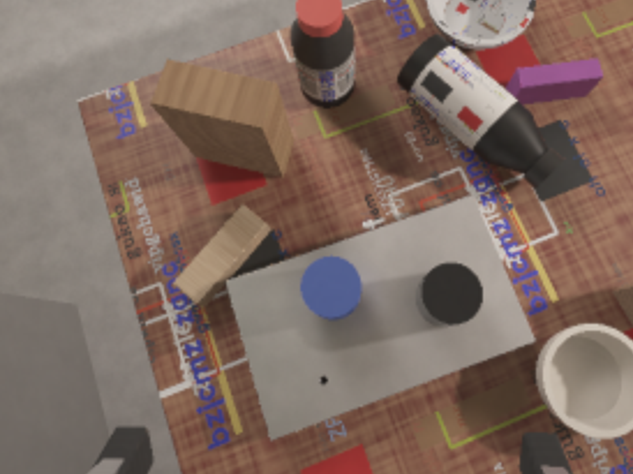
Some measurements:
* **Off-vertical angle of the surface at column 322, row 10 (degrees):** 89
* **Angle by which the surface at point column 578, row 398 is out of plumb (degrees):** 90
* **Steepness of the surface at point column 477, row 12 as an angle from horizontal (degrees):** 0
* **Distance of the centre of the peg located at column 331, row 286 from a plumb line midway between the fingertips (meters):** 0.058
